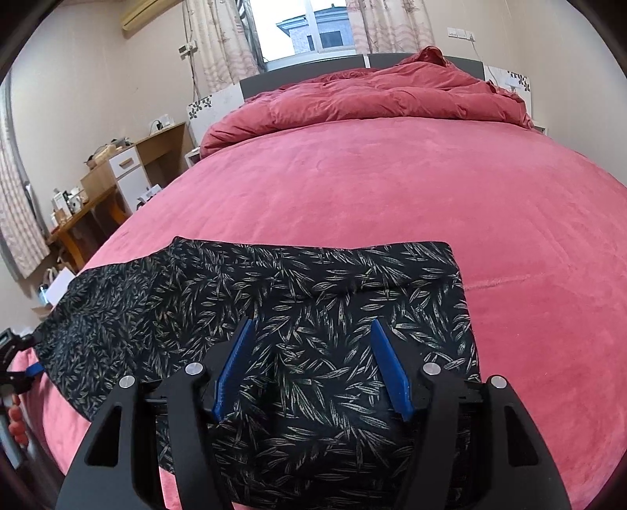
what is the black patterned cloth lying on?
it's lying on the pink bed.
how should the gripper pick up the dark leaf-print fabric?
pinch a loose edge or fold gently and lift it slowly so it doesn't snag or drag the bedding.
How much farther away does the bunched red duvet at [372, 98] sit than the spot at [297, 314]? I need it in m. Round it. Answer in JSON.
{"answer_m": 0.66}
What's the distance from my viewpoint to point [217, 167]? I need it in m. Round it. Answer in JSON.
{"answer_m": 0.64}
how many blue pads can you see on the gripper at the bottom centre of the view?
two blue pads
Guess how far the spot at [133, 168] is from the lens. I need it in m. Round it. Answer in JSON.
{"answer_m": 1.22}
